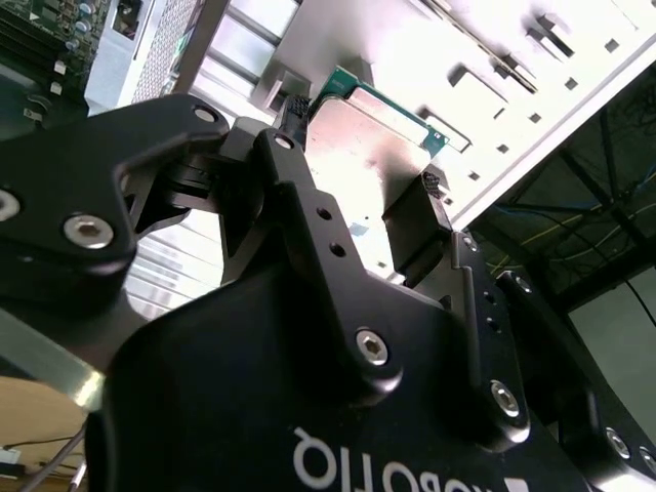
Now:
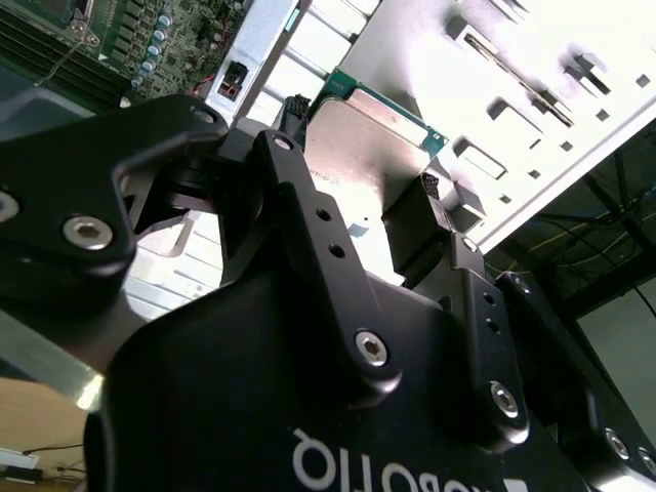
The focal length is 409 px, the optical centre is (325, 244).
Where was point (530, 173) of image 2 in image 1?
[498, 148]
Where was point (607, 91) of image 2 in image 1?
[570, 53]
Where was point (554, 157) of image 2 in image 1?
[522, 130]
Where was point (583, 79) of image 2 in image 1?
[544, 40]
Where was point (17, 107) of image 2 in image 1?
out of view
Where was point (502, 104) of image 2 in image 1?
[463, 69]
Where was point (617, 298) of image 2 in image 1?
[608, 292]
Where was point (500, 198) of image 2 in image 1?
[469, 175]
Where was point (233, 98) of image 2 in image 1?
[129, 35]
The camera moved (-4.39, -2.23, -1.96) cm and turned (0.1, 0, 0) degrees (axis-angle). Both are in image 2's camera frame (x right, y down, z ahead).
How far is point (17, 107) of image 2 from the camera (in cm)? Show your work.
In image 1: out of view, so can't triangulate
Depth ≈ 32.5 cm
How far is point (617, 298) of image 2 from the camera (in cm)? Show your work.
In image 1: (608, 292)
Lens distortion: small
Without the rotation = (608, 292) rotated by (-0.1, 0, 0) degrees = (608, 293)
Parallax in x = 608 − 617 = -9 px, too small to triangulate
Depth ≈ 132.0 cm
